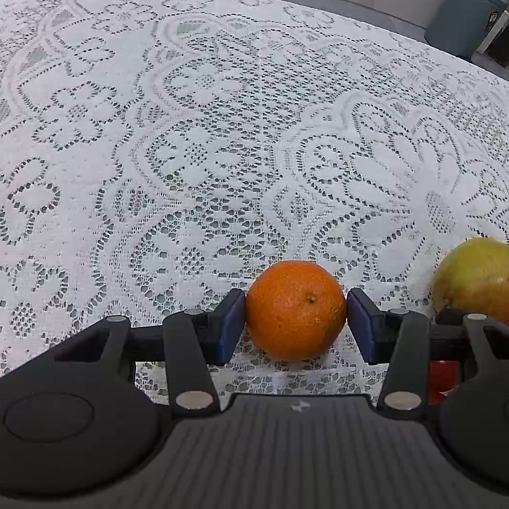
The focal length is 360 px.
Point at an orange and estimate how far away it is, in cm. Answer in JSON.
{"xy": [293, 303], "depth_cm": 13.8}
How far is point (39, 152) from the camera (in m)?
0.18
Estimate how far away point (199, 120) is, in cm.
23.1
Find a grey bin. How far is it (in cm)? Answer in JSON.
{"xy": [463, 23], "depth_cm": 127.4}
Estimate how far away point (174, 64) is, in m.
0.26
